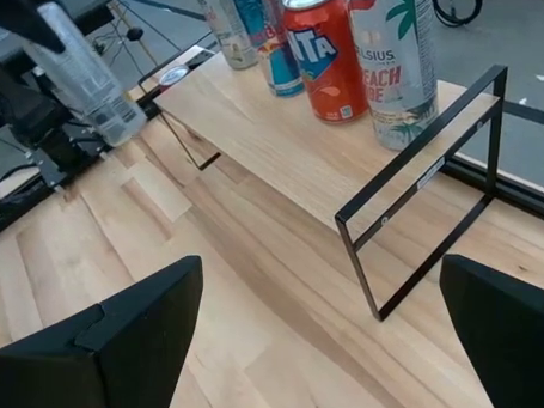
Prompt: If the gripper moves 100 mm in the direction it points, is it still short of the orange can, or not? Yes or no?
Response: Yes

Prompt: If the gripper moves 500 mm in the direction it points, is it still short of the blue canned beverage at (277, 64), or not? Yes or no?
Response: No

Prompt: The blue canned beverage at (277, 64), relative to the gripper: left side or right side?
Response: Left

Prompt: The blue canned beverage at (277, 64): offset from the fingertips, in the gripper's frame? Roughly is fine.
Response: Left 24 mm, up 48 mm, forward 347 mm

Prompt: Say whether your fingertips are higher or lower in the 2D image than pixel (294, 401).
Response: Higher

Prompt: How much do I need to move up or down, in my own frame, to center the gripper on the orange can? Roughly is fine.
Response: Up 84 mm

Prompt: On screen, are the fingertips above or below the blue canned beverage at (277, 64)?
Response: Below

